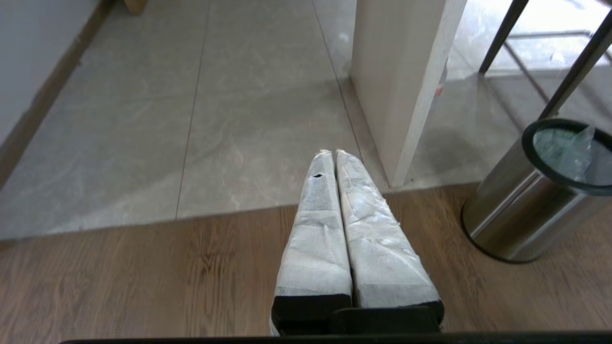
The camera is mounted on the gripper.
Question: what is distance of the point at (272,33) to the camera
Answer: 161.4 centimeters

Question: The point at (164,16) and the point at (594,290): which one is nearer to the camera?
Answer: the point at (594,290)

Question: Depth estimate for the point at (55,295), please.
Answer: 80.6 centimeters

